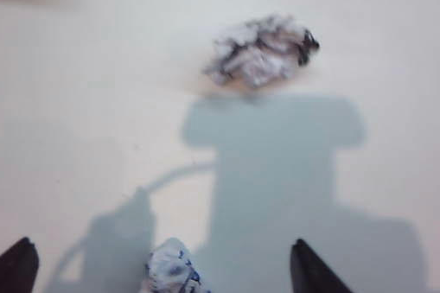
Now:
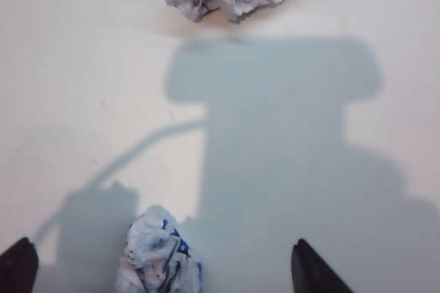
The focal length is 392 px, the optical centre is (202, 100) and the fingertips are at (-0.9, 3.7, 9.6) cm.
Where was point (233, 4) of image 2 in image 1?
[254, 77]
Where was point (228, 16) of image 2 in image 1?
[248, 84]
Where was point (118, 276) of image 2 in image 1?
out of view
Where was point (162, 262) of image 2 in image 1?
[178, 286]
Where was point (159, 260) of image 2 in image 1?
[177, 285]
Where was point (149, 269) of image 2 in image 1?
[166, 292]
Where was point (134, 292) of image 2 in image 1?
out of view
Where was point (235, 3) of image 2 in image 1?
[255, 75]
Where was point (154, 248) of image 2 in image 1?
[171, 274]
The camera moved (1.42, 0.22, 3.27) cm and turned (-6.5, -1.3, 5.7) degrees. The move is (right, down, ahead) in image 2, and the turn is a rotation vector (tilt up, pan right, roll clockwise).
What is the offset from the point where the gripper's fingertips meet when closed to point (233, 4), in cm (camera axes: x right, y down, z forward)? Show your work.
In image 1: (254, 77)
Lens distortion: small
Without the rotation = (254, 77) rotated by (6.5, 1.3, -5.7) degrees = (259, 26)
Shift in x = 259 - 233 = 26 px
Pixels from centre = 259 - 202 = 57 px
Depth = (focal length * move right - pixels from centre * move ahead) / shift = (392 * 1.42 - 57 * 3.27) / 26 = (556.64 - 186.39) / 26 = 370.25 / 26 = 14.2 cm
Right of the camera = (x - centre x) * depth / focal length = (233 - 202) * 14.2 / 392 = 1.1 cm
Down from the camera = (y - centre y) * depth / focal length = (4 - 100) * 14.2 / 392 = -3.5 cm
Offset = (right, down, depth) - fingertips = (1.1, -3.5, 14.2) - (-0.9, 3.7, 9.6) = (2.0, -7.2, 4.6) cm
Would the fingertips close on that exact spot? no
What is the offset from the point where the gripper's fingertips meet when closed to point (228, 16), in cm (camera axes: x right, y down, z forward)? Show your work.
In image 1: (248, 84)
Lens distortion: small
Without the rotation = (248, 84) rotated by (6.5, 1.3, -5.7) degrees = (254, 34)
Shift in x = 254 - 228 = 26 px
Pixels from centre = 254 - 202 = 52 px
Depth = (focal length * move right - pixels from centre * move ahead) / shift = (392 * 1.42 - 52 * 3.27) / 26 = (556.64 - 170.04) / 26 = 386.6 / 26 = 14.9 cm
Right of the camera = (x - centre x) * depth / focal length = (228 - 202) * 14.9 / 392 = 1.0 cm
Down from the camera = (y - centre y) * depth / focal length = (16 - 100) * 14.9 / 392 = -3.2 cm
Offset = (right, down, depth) - fingertips = (1.0, -3.2, 14.9) - (-0.9, 3.7, 9.6) = (1.9, -6.9, 5.3) cm
Would the fingertips close on that exact spot? no
